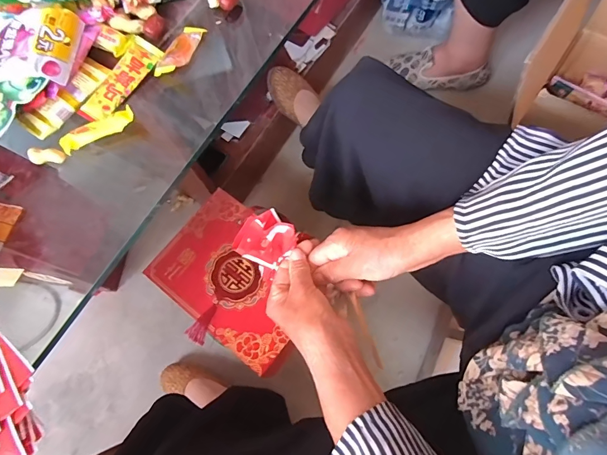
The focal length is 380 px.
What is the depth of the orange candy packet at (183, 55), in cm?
41.9
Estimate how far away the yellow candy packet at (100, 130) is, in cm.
38.7
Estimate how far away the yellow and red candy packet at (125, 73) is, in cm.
41.1
